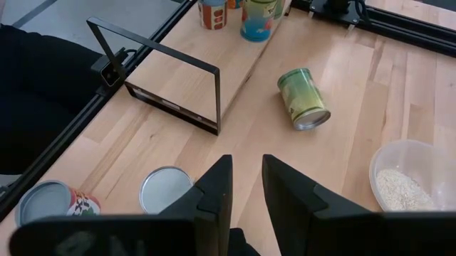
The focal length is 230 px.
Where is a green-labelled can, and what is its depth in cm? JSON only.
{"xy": [304, 103], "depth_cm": 39.7}
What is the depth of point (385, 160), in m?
0.403
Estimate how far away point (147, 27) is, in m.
1.704
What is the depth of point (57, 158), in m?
0.407
